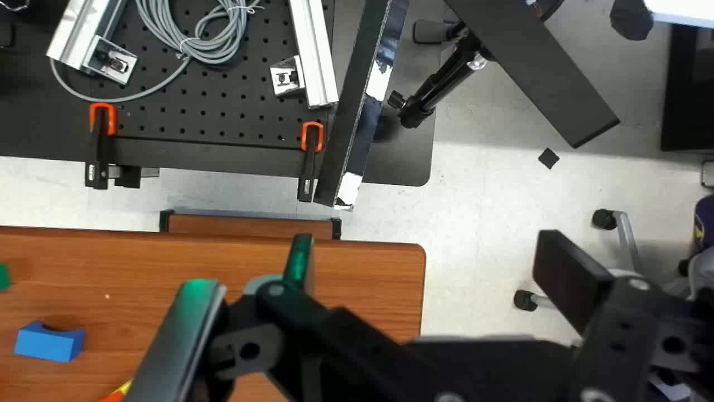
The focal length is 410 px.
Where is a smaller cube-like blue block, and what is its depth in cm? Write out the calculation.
Pixel: (43, 344)
Edge pixels: (46, 359), (51, 330)
Size in the image = sqrt((51 - 46)**2 + (359 - 330)**2) = 29 px
True size ~ 3.3 cm
Distance = focal length * true size / size in the image = 410 * 3.3 / 29 = 46.7 cm
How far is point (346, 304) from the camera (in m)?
0.551
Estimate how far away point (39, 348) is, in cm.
48.0
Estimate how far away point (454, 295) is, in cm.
135.6
